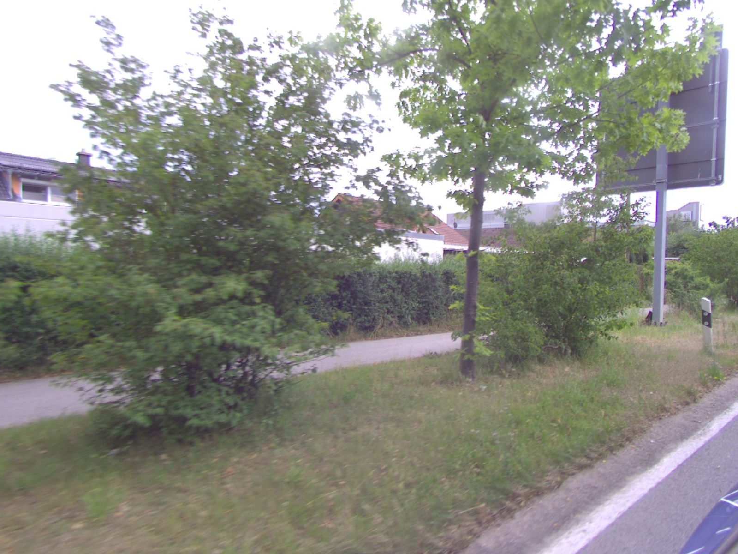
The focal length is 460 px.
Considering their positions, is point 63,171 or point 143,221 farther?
point 63,171

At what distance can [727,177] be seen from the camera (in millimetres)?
12285

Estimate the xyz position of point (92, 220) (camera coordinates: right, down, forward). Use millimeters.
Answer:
(-2174, -427, 3582)

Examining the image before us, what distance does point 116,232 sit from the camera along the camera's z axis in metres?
3.70

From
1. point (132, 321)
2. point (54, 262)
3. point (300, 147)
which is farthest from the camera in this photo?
point (54, 262)

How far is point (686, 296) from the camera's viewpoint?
48.9 feet

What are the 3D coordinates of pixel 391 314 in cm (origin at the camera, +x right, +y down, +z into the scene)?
(62, 96, 1228)

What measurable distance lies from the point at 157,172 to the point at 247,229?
2.75ft

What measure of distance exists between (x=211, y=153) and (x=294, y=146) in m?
1.51

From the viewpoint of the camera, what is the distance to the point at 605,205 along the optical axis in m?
7.42

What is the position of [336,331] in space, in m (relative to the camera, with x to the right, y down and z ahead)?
(-0.84, 1.33, 11.57)

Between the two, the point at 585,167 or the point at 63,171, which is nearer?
the point at 63,171

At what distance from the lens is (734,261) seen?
17.1 meters

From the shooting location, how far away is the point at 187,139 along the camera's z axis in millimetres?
3593

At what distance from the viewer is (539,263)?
7554 mm

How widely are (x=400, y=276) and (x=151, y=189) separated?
8.81 meters

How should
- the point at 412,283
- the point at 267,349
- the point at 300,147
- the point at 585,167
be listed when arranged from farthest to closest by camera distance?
the point at 412,283 → the point at 267,349 → the point at 585,167 → the point at 300,147

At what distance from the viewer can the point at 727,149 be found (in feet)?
40.5

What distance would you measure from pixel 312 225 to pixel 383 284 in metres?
8.17

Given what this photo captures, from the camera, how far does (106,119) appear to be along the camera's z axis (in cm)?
293

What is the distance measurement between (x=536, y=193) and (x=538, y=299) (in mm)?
2042

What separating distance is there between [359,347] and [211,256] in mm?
6401

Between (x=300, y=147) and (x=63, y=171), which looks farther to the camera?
(x=63, y=171)
